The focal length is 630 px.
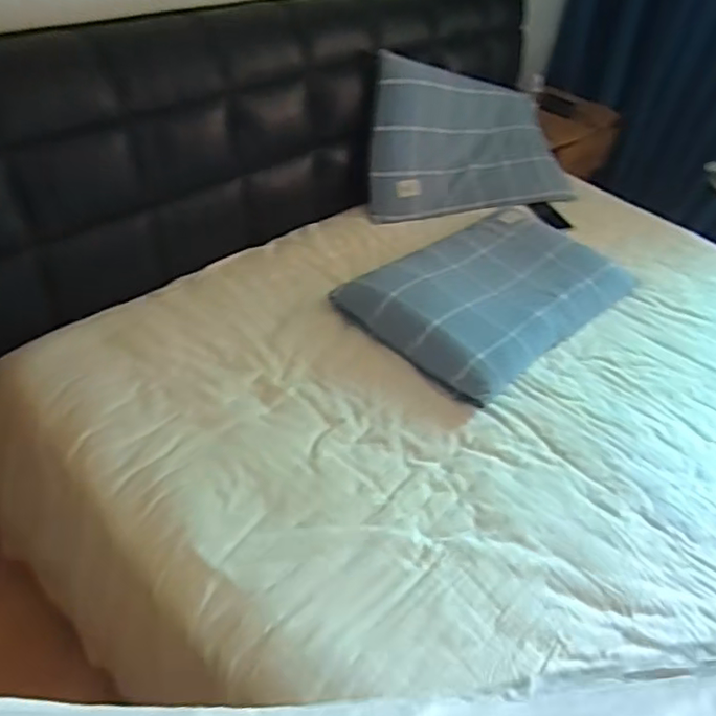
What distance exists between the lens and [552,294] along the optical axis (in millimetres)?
1440

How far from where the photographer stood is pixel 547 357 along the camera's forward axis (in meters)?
1.355

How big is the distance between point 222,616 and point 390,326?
2.124ft

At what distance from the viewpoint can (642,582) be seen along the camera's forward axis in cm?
99.9

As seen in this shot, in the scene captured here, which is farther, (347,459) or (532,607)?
(347,459)

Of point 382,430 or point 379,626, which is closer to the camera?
point 379,626

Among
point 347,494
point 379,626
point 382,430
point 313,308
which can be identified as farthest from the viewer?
point 313,308

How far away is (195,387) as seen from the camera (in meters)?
1.187

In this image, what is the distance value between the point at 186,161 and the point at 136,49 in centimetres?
22.9

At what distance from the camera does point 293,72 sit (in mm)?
1456

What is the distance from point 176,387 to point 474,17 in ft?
4.507

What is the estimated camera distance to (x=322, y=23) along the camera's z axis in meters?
1.469

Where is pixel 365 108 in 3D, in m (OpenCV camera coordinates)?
(0.020, -0.626, 1.588)

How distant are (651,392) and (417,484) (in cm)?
57.7

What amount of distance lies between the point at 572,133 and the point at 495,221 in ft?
2.756

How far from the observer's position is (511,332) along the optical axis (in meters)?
1.294

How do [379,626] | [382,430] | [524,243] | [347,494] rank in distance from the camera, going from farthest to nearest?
[524,243]
[382,430]
[347,494]
[379,626]

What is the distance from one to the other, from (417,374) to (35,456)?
2.382ft

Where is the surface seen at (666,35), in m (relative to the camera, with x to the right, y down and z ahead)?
(1.069, -1.119, 2.196)

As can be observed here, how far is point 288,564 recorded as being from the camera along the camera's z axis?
94.7 centimetres

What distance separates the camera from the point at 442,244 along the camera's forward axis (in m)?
1.549

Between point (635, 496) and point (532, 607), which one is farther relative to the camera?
point (635, 496)

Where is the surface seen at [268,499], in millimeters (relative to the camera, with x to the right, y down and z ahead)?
(-144, 228, 1020)
